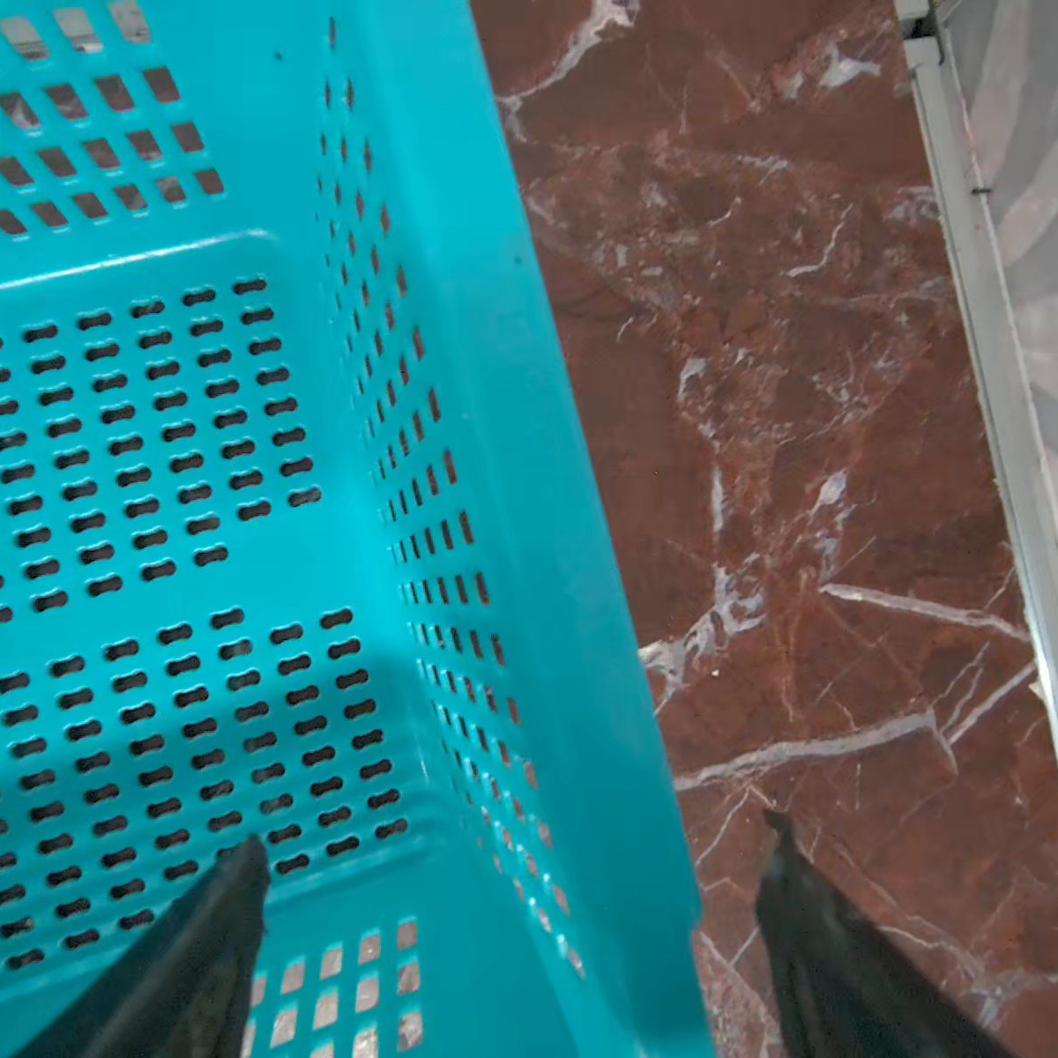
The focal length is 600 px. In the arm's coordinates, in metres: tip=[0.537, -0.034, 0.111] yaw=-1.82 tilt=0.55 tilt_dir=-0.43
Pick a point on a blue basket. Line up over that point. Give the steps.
Blue basket: pixel (484, 459)
Where the gripper would land: (471, 756)
Offset right in the picture ≈ -0.004 m
Offset up in the picture ≈ 0.057 m
Picture right, in the arm's axes = (cos(yaw), sin(yaw)) = (cos(-1.82), sin(-1.82)) = (-0.247, -0.969)
Picture up, in the arm's axes = (-sin(yaw), cos(yaw)) = (0.969, -0.247)
Move = offset right × picture right + offset up × picture up = -0.004 × (-0.247, -0.969) + 0.057 × (0.969, -0.247) = (0.056, -0.010) m
Target = tip + move = (0.537, -0.034) + (0.056, -0.010) = (0.593, -0.044) m
Distance to move = √(0.056² + (-0.010)²) = 0.057 m
Lined up to begin with (within 0.02 m)? 0.057 ≥ 0.02, so no
